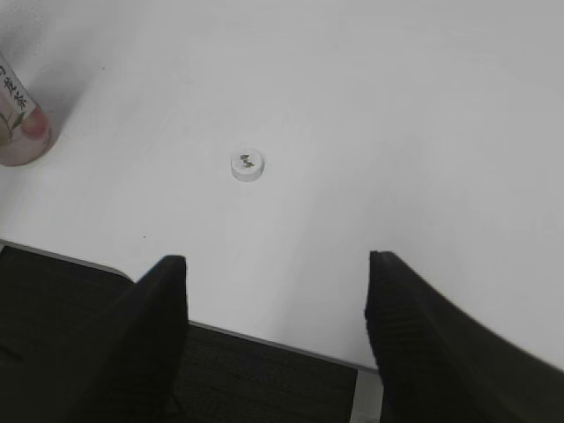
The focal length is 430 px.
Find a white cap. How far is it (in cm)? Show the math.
Pixel: (248, 163)
Edges: (231, 165), (263, 165)
Size in pixels = 263 - 231 = 32 px
Real size ≈ 3.0 cm
Distance = focal length · real size / size in pixels = 430 · 3.0 / 32 = 40.3 cm
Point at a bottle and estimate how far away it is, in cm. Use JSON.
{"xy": [24, 123], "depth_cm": 37.5}
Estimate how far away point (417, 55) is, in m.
0.481
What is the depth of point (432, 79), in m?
0.464
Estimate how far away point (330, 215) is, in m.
0.384
